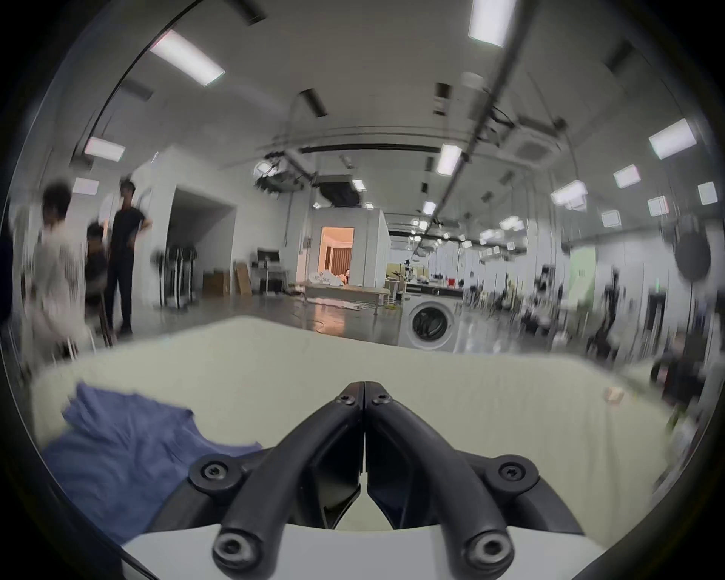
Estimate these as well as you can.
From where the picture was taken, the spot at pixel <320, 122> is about 16 ft away.
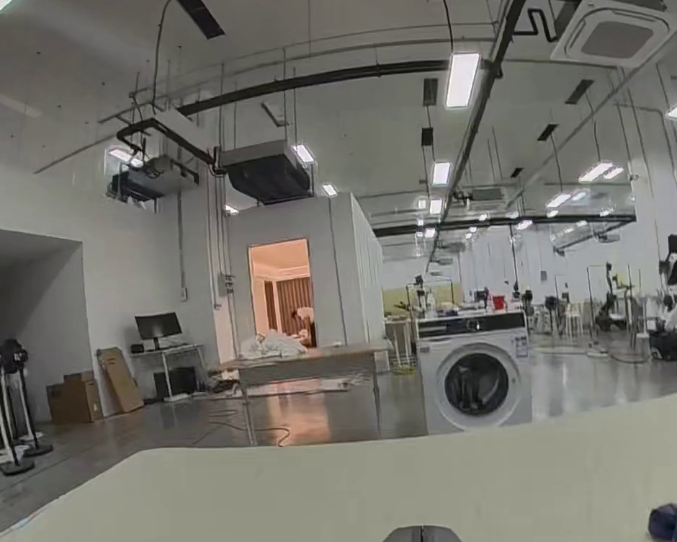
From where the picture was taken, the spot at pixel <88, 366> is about 16 ft away.
